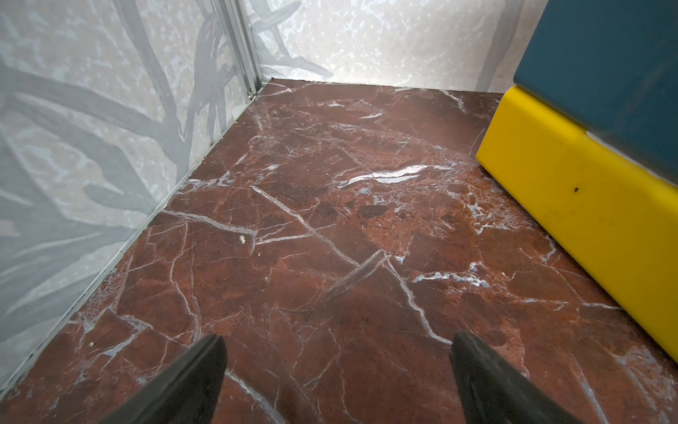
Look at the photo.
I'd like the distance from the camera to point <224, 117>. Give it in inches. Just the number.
16
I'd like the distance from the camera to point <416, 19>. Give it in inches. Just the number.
13
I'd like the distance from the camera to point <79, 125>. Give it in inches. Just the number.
9
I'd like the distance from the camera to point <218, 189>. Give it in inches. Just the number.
10
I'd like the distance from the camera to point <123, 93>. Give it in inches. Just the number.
10
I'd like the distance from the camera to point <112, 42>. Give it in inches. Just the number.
9
